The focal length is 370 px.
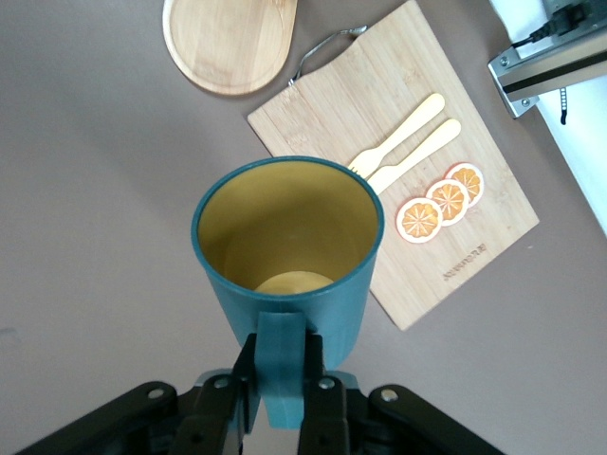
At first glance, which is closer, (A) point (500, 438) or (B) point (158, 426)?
(B) point (158, 426)

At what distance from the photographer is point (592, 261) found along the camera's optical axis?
535 mm

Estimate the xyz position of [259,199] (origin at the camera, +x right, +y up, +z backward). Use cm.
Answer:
(-2.5, 1.7, -19.5)

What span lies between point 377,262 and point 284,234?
0.265 meters

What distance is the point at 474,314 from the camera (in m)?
0.509

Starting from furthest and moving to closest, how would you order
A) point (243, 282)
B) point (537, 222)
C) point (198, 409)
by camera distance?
1. point (537, 222)
2. point (243, 282)
3. point (198, 409)

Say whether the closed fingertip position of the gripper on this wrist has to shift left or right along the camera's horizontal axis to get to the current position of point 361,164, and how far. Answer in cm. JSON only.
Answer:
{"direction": "right", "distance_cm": 7.5}

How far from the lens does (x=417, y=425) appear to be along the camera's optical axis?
0.317ft

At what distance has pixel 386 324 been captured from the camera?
0.487m

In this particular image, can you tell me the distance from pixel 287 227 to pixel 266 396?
101 mm

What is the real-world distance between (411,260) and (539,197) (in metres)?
0.210

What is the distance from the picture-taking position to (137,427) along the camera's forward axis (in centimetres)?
9.8

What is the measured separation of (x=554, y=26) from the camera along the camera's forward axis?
0.457 meters

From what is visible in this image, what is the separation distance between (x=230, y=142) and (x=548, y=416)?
61.2 cm

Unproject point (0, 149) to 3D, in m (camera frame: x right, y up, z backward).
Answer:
(-0.321, 0.086, -0.383)

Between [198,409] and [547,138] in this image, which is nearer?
[198,409]

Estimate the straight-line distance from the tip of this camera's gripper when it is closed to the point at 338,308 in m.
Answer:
0.041

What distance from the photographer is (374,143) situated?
436 millimetres

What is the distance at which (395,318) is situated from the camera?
478 millimetres

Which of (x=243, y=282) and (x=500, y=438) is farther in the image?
(x=500, y=438)

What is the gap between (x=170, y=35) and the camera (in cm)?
38.9

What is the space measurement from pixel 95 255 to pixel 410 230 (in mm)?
371

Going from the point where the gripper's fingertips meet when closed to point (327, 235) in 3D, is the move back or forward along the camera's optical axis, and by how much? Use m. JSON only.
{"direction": "forward", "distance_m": 0.045}

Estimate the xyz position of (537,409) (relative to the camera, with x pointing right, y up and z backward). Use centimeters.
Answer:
(34.9, -26.9, -55.1)

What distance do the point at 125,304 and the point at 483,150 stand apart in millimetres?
475

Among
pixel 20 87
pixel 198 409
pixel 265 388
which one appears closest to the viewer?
pixel 198 409

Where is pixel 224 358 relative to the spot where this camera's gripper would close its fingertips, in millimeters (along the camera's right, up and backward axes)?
(-92, -96, -292)
